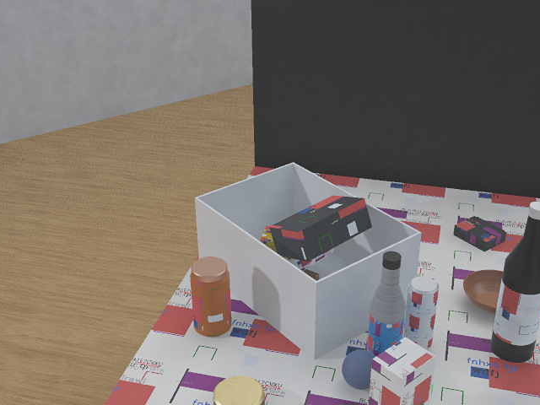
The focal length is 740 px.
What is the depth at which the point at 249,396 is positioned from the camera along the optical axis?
3.953 ft

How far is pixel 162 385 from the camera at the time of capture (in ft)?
4.20

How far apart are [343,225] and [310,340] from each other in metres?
0.22

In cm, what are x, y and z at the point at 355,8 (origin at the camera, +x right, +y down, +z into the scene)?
(20.5, -46.6, 177.3)

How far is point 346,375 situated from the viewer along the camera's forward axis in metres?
1.24

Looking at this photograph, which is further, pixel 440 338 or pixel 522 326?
pixel 440 338

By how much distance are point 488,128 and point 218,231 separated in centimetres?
77.5

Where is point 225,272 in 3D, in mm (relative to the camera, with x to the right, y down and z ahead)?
(-80, 128, 1339)

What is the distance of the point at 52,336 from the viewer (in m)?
2.48

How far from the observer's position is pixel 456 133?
6.098 ft

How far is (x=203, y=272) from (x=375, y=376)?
1.193 ft

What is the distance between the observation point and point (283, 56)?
1879 millimetres

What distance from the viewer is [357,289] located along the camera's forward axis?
1.33 m

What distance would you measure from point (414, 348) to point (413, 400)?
0.08 meters

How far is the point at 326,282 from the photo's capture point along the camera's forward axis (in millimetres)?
1264

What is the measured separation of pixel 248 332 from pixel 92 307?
134.6 cm

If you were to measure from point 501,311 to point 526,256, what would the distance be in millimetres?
123

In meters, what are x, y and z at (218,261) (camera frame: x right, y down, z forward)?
(-0.094, 0.108, 1.361)

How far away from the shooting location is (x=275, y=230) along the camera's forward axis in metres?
1.40
